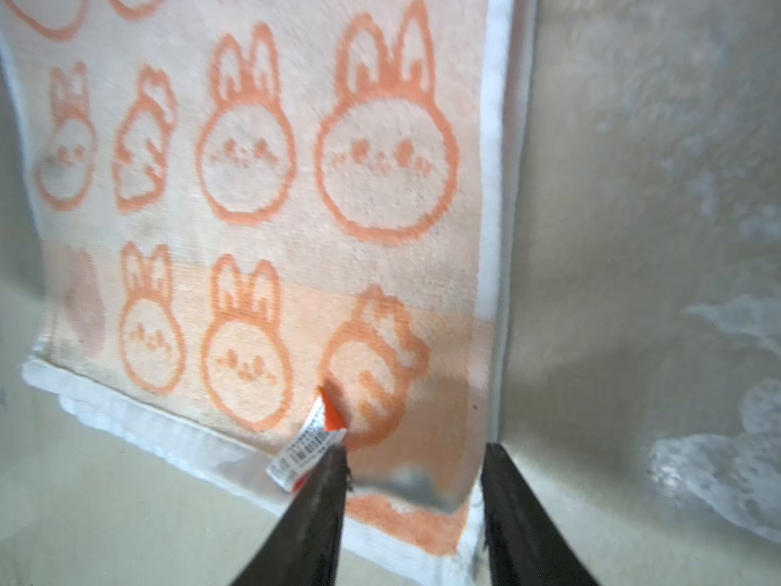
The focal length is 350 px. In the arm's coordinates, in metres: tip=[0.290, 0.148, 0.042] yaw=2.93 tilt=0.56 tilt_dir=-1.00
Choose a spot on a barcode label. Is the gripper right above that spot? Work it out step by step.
Barcode label: at (293, 463)
Spot straight below the gripper: (444, 420)
Offset right in the picture ≈ -0.062 m
Offset up in the picture ≈ -0.027 m
Picture right, in the arm's axes = (cos(yaw), sin(yaw)) = (cos(2.93), sin(2.93)) = (-0.978, 0.210)
Picture up, in the arm's axes = (-sin(yaw), cos(yaw)) = (-0.210, -0.978)
Move = offset right · picture right + offset up · picture up = -0.062 · (-0.978, 0.210) + (-0.027) · (-0.210, -0.978) = (0.066, 0.013) m
Target = tip + move = (0.290, 0.148) + (0.066, 0.013) = (0.356, 0.161) m
Length of the move = √(0.066² + 0.013²) = 0.067 m
Lined up (within 0.02 m)? 0.067 ≥ 0.02, so no
